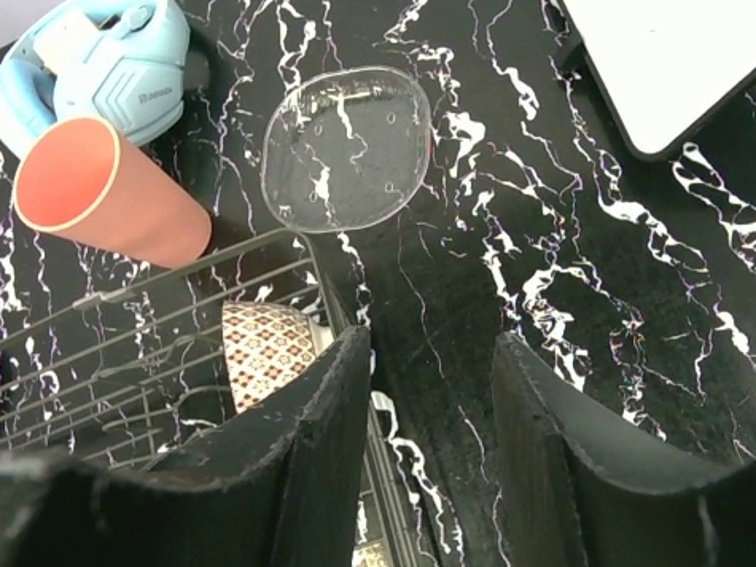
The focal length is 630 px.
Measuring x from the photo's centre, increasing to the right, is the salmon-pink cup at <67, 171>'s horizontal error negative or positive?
negative

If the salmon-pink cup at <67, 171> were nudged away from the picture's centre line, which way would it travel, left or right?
left

